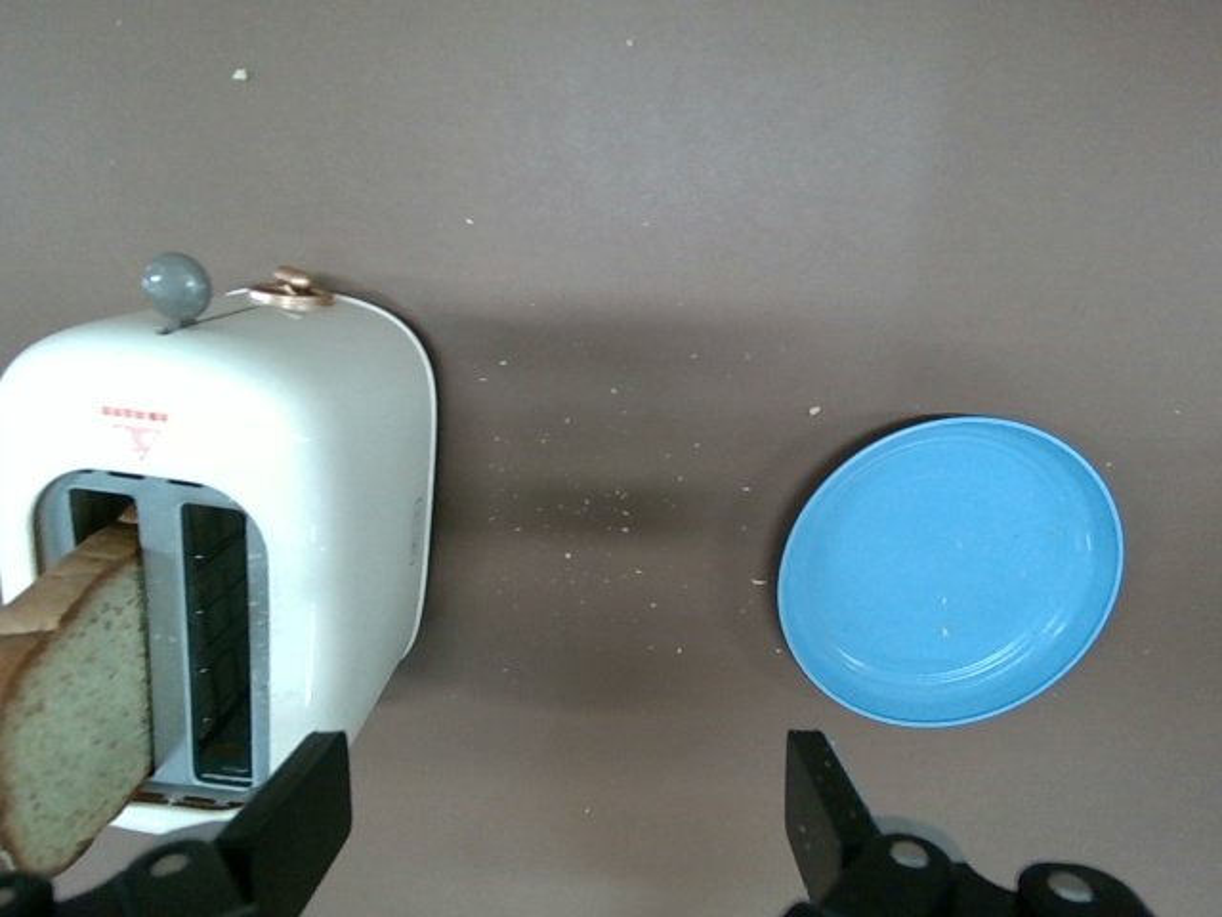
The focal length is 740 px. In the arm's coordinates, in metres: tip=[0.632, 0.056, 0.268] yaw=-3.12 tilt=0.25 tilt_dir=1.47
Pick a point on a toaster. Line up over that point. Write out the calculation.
Toaster: pixel (264, 428)
Spot straight below the gripper: (612, 417)
Error right in the image ≈ -0.118 m
Error up in the image ≈ 0.043 m
Image right, in the arm's axes = (cos(yaw), sin(yaw)) = (cos(-3.12), sin(-3.12)) = (-1.000, -0.022)
Image up, in the arm's axes = (-sin(yaw), cos(yaw)) = (0.022, -1.000)
Move = error right · image right + error up · image up = -0.118 · (-1.000, -0.022) + 0.043 · (0.022, -1.000) = (0.119, -0.040) m
New position = tip + move = (0.632, 0.056) + (0.119, -0.040) = (0.751, 0.016) m
Length of the move = √(0.119² + (-0.040)²) = 0.126 m
Lined up to begin with (within 0.02 m)? 0.126 ≥ 0.02, so no
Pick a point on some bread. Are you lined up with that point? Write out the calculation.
Bread: pixel (73, 654)
Spot straight below the gripper: (612, 417)
Error right in the image ≈ -0.180 m
Error up in the image ≈ -0.027 m
Image right, in the arm's axes = (cos(yaw), sin(yaw)) = (cos(-3.12), sin(-3.12)) = (-1.000, -0.022)
Image up, in the arm's axes = (-sin(yaw), cos(yaw)) = (0.022, -1.000)
Move = error right · image right + error up · image up = -0.180 · (-1.000, -0.022) + (-0.027) · (0.022, -1.000) = (0.179, 0.031) m
New position = tip + move = (0.632, 0.056) + (0.179, 0.031) = (0.811, 0.087) m
Length of the move = √(0.179² + 0.031²) = 0.182 m
Lined up (within 0.02 m)? 0.182 ≥ 0.02, so no
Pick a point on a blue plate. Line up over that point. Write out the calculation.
Blue plate: pixel (951, 564)
Spot straight below the gripper: (612, 417)
Error right in the image ≈ 0.203 m
Error up in the image ≈ -0.092 m
Image right, in the arm's axes = (cos(yaw), sin(yaw)) = (cos(-3.12), sin(-3.12)) = (-1.000, -0.022)
Image up, in the arm's axes = (-sin(yaw), cos(yaw)) = (0.022, -1.000)
Move = error right · image right + error up · image up = 0.203 · (-1.000, -0.022) + (-0.092) · (0.022, -1.000) = (-0.205, 0.088) m
New position = tip + move = (0.632, 0.056) + (-0.205, 0.088) = (0.427, 0.144) m
Length of the move = √((-0.205)² + 0.088²) = 0.223 m
Lined up to begin with (within 0.02 m)? 0.223 ≥ 0.02, so no
